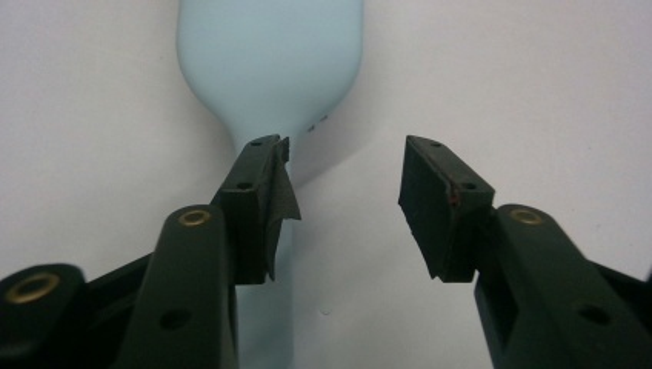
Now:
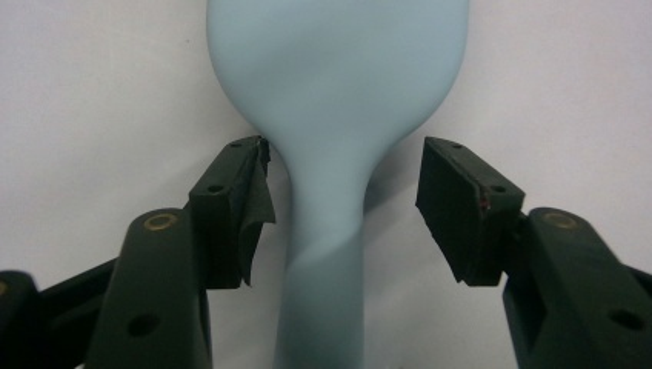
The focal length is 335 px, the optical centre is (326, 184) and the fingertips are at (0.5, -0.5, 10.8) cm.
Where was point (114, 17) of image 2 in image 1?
[102, 39]
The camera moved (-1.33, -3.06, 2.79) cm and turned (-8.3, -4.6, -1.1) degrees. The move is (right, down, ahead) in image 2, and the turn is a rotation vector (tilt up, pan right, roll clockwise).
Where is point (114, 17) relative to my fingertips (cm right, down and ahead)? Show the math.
Same point in image 1: (102, 39)
Lens distortion: small
Without the rotation = (102, 39) rotated by (8.3, 4.6, 1.1) degrees = (127, -18)
Parallax in y = -18 − 17 = -35 px
Pixels from centre = -18 − 184 = -202 px
Depth = (focal length × move down − pixels from centre × move ahead) ÷ parallax = (335 × (-3.06) − (-202) × 2.79) ÷ (-35) = (-1025.1 − (-563.58)) ÷ (-35) = -461.52 ÷ (-35) = 13.2 cm
Right of the camera = (x − centre x) × depth ÷ focal length = (114 − 326) × 13.2 ÷ 335 = -8.4 cm
Down from the camera = (y − centre y) × depth ÷ focal length = (17 − 184) × 13.2 ÷ 335 = -6.6 cm
From the fingertips = (right, down, depth) − fingertips = (-8.4, -6.6, 13.2) − (0.5, -0.5, 10.8) = (-8.9, -6.1, 2.4) cm
Would closing now pinch that exact spot? no
